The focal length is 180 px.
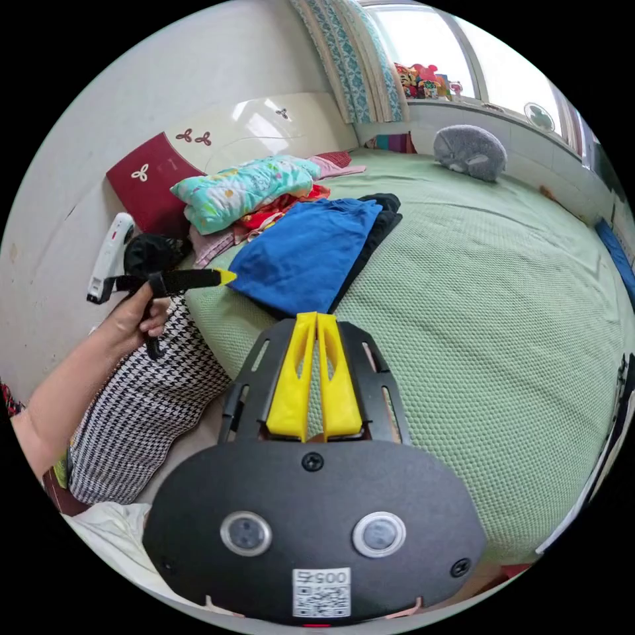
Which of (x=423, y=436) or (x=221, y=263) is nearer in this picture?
(x=423, y=436)

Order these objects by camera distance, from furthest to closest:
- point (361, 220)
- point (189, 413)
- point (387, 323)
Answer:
point (189, 413) → point (361, 220) → point (387, 323)

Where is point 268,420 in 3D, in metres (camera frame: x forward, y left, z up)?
(0.062, 0.019, -0.036)

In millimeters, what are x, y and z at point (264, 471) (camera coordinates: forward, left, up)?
(41, 16, -43)

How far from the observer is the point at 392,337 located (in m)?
0.221

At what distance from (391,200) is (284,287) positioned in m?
0.291

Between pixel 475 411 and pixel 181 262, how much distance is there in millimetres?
840

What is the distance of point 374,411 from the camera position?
6.3cm

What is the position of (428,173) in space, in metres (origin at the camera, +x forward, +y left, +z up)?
(0.543, -0.450, 0.616)

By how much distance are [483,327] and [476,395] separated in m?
0.091

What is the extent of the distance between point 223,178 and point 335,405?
61.1cm

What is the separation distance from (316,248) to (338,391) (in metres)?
0.279

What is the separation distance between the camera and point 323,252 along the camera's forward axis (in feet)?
0.970

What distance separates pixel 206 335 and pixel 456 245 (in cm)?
54.2

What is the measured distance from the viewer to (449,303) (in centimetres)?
21.9

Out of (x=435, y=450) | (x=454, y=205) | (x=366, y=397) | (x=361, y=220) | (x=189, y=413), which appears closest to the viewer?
(x=366, y=397)

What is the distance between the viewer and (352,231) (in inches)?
11.57

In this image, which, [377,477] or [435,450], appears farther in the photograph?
[435,450]

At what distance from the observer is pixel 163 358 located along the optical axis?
0.440 metres

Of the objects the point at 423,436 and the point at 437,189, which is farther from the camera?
the point at 437,189

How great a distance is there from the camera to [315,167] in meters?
0.560

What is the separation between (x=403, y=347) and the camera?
0.689 ft

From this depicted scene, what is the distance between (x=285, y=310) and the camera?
265mm
